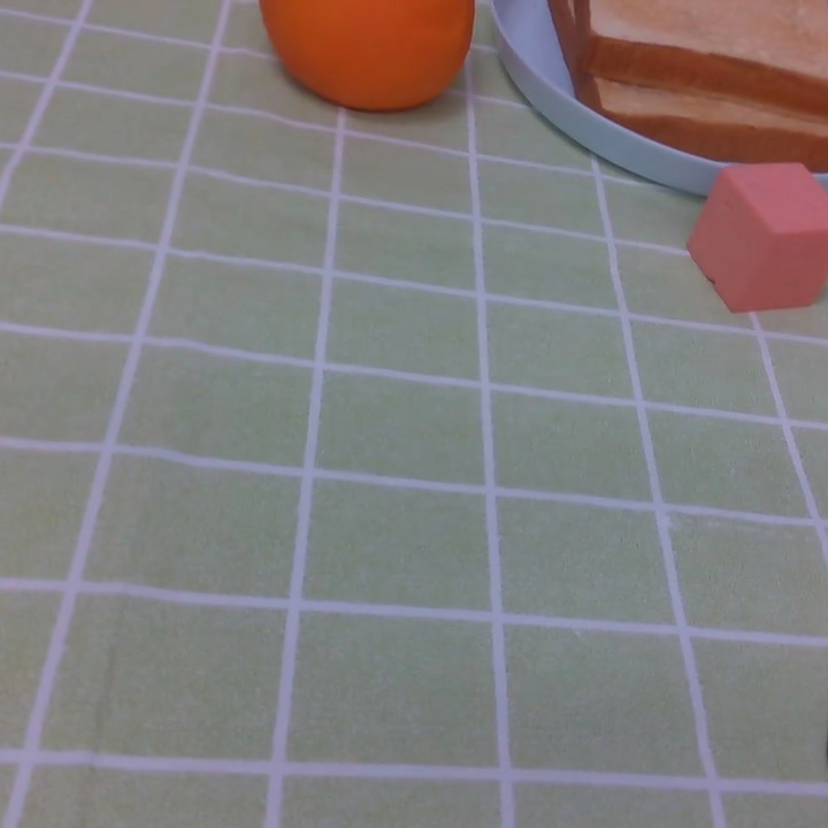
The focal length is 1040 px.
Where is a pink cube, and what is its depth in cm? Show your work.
Pixel: (768, 232)
Endpoints: (728, 308), (805, 168)
Span in the image = √((805 − 728)² + (308 − 168)²) = 160 px
True span ≈ 5.5 cm
Depth = focal length × true span ÷ span in the image = 1040 × 5.5 ÷ 160 = 35.8 cm
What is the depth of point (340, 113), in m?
0.377
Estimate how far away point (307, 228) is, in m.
0.330
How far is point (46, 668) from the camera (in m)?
0.217
